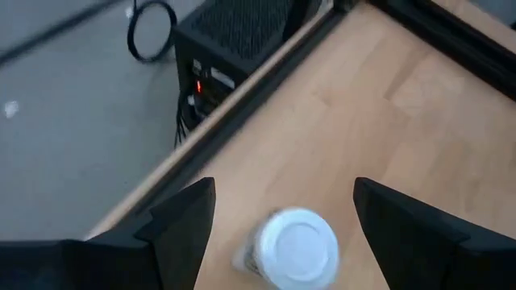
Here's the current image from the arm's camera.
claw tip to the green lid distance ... not in this picture
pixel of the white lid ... (298, 246)
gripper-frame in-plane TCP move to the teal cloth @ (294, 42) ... not found
